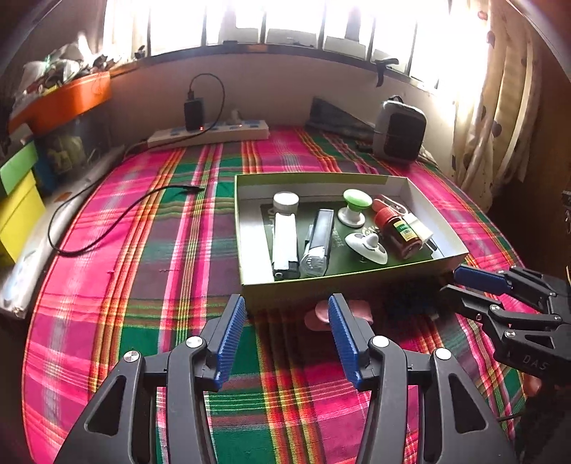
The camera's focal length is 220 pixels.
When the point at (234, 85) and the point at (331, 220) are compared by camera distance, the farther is the point at (234, 85).
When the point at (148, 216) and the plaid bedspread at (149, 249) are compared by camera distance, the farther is the point at (148, 216).
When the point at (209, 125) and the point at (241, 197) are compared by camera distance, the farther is the point at (209, 125).
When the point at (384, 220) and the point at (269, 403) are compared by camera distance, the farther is the point at (384, 220).
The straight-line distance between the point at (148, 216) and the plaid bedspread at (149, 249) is 5.7 cm.
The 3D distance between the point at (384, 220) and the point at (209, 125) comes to 40.3 cm.
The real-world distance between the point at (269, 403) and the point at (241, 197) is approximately 21.3 cm.
